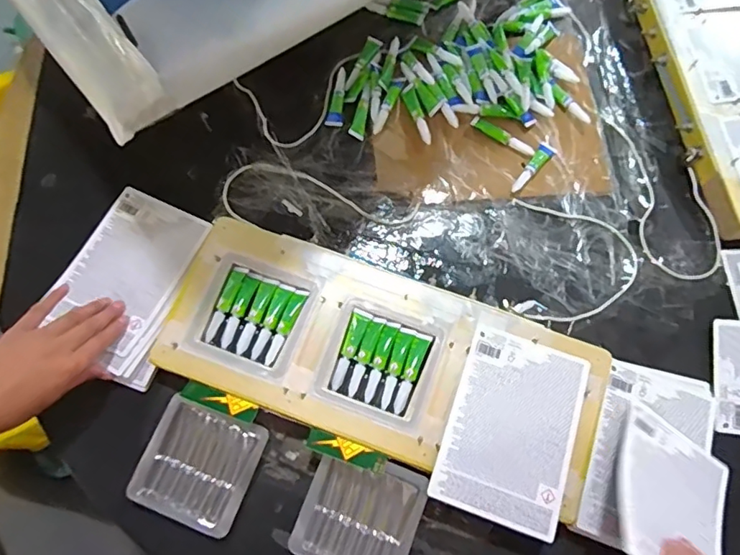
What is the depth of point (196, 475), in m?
0.502
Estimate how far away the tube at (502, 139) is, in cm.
63.1
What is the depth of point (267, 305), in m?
0.530
